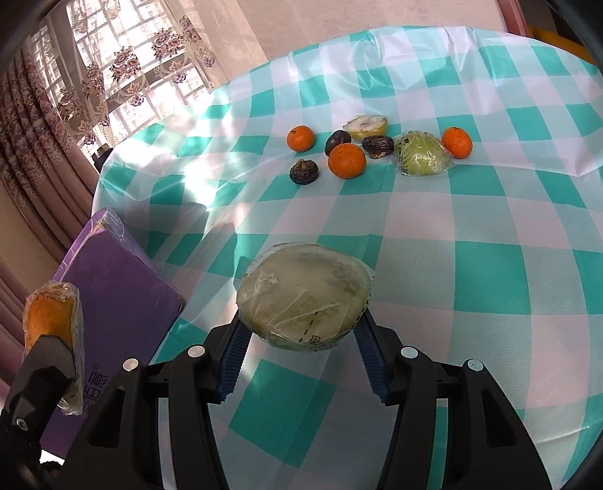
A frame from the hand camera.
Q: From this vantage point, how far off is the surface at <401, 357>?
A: 2.8 in
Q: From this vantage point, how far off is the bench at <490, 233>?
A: 5.2 in
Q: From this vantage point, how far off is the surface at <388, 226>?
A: 7.1 in
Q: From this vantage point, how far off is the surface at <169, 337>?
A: 7.5 in
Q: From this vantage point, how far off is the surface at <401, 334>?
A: 4.7 in
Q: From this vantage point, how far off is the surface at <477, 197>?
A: 6.3 in
